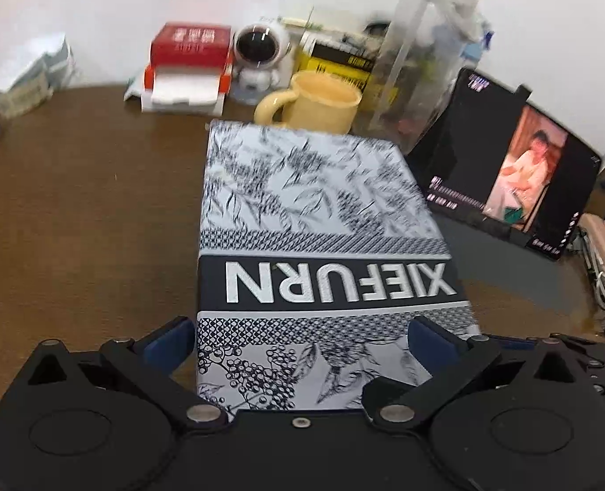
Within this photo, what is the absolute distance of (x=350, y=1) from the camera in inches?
15.95

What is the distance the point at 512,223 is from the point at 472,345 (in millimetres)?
386

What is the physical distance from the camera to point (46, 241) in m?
0.24

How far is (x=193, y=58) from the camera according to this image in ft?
1.16

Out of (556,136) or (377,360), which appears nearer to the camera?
(377,360)

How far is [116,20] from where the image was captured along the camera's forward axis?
34.8 cm

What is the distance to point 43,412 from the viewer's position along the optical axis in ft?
0.15

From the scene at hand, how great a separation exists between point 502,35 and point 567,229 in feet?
1.30

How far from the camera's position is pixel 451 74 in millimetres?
339

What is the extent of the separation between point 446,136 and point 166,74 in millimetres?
360

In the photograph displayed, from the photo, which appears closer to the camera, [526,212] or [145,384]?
[145,384]

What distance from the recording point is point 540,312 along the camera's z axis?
0.34 metres

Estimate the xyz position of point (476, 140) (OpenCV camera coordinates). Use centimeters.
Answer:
(21.3, -12.7, 34.9)

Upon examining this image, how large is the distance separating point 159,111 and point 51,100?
0.20 m

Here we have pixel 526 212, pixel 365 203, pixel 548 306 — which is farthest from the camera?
pixel 526 212

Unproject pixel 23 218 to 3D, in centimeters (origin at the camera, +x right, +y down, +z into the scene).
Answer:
(-28.2, -2.5, 24.4)

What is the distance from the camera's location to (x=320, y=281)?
165 mm
